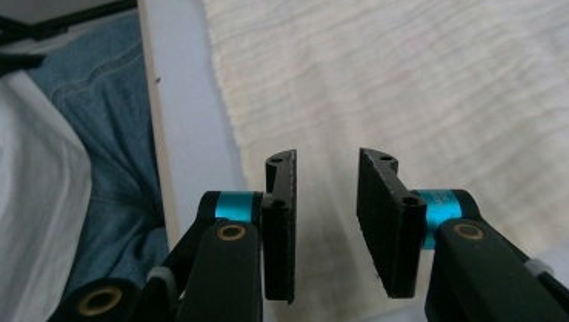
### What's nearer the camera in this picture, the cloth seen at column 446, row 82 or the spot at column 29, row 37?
the cloth seen at column 446, row 82

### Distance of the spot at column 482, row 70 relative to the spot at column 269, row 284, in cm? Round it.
approximately 13 cm

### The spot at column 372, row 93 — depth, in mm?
approximately 148 mm

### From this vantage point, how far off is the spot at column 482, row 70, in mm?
approximately 144 mm

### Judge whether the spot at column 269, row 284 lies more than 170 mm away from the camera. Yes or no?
no

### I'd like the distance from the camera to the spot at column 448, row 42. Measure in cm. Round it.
approximately 16 cm

